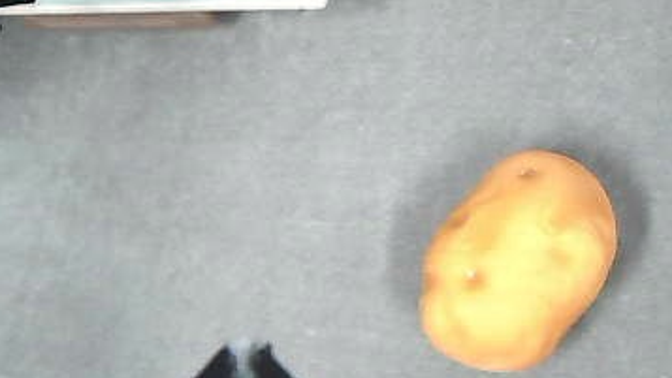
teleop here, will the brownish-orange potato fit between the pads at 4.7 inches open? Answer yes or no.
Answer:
yes
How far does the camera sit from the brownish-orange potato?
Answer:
12.7 inches
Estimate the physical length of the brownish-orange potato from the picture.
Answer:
3.6 inches
